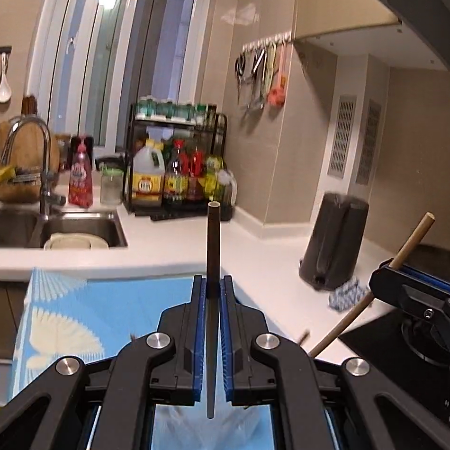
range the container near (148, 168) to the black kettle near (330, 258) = 73 cm
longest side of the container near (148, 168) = 26 cm
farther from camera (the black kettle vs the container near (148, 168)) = The container
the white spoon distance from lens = 87 cm
